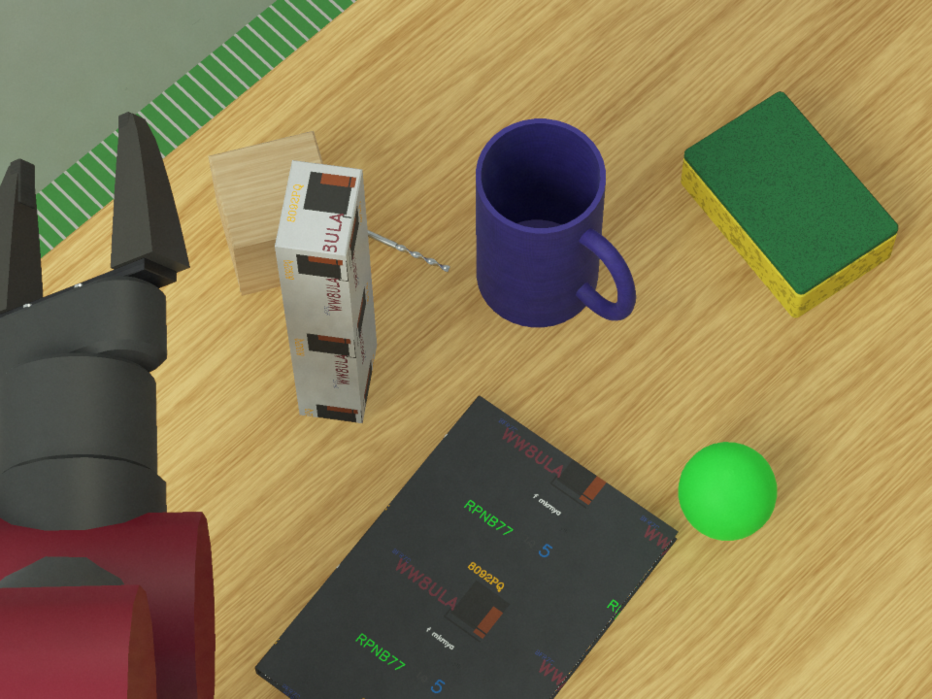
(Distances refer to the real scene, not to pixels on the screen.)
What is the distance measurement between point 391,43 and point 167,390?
0.833 feet

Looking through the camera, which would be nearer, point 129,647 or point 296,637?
point 129,647

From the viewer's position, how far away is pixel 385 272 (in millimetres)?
1611

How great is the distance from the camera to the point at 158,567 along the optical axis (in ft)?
4.168

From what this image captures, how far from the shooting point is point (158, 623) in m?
1.261

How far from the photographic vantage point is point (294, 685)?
149.6 cm

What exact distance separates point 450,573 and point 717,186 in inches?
10.48

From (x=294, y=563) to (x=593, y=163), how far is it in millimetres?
268

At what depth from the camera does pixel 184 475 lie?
5.116 ft

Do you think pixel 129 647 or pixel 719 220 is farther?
pixel 719 220

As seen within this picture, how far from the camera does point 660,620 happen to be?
1.522 meters

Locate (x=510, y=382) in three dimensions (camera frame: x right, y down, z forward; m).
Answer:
(0.024, 0.019, 1.581)

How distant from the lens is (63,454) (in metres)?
1.307

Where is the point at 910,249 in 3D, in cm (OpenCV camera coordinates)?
(25.1, -5.7, 161.5)

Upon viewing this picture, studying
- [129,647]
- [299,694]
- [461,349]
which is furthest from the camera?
[461,349]

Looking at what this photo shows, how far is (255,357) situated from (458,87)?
0.676 feet

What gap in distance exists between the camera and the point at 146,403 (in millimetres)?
1339
